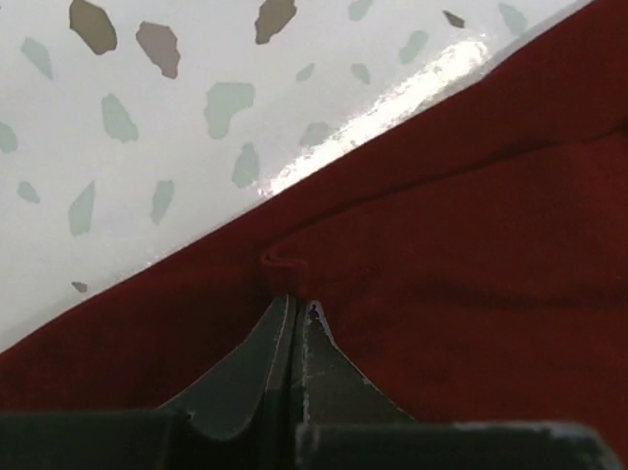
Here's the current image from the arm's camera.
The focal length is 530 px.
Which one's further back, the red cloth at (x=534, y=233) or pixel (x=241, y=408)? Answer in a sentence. The red cloth at (x=534, y=233) is more distant.
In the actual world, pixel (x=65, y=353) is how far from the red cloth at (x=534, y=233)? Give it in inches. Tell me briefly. Best guess: 6.3 inches.
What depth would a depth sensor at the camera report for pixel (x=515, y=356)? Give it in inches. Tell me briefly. Roughly 7.1 inches from the viewpoint.
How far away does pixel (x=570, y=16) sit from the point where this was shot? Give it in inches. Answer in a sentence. I'd say 7.3 inches.
